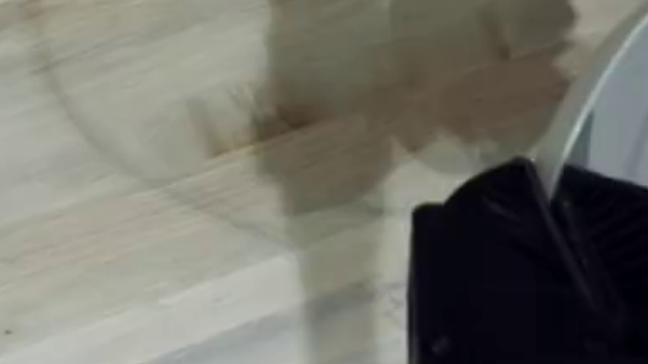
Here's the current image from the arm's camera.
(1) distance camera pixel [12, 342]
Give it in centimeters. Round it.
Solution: 48 cm
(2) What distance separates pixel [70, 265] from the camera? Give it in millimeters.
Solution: 469 mm
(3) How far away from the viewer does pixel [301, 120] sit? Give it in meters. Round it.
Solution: 0.46 m
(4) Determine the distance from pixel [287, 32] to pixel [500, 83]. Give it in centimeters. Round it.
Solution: 17 cm
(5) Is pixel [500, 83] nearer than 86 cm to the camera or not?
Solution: yes
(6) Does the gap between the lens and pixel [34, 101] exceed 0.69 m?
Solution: no
